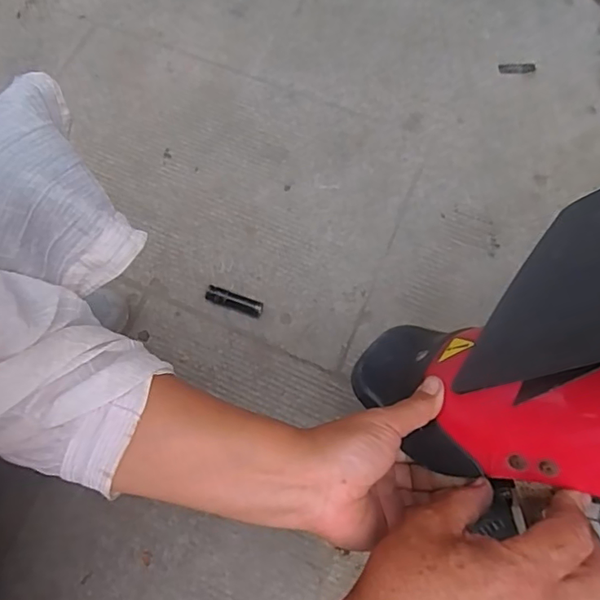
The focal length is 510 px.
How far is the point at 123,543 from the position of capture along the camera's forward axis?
1.880ft

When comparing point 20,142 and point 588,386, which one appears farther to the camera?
point 588,386

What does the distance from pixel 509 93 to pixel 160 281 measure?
0.628 metres

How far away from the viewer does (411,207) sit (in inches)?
30.21

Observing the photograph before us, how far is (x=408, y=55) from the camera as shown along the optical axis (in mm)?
868

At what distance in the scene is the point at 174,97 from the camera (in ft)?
2.621

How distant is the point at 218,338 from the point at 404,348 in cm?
30.3

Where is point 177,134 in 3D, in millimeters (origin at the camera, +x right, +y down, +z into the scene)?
(-195, -257, 774)

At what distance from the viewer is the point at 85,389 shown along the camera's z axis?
278 millimetres

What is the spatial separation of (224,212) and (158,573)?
0.477m

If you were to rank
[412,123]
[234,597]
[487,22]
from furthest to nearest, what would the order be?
[487,22] > [412,123] > [234,597]

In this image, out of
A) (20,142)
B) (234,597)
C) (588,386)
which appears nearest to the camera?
(20,142)

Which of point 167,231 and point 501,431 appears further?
point 167,231

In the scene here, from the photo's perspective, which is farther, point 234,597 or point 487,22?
point 487,22

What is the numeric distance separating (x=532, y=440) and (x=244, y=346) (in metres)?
0.400

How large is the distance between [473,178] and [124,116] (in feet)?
1.792

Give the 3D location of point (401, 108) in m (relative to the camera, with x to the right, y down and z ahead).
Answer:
(0.152, -0.299, 0.824)

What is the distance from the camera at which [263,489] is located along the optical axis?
301 mm

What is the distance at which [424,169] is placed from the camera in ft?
2.597

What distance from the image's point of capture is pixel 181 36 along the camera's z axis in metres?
0.849

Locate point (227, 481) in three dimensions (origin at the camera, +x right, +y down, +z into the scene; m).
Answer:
(-0.045, 0.107, 0.297)

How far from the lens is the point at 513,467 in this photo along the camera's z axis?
1.107ft

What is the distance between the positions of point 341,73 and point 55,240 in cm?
68.3
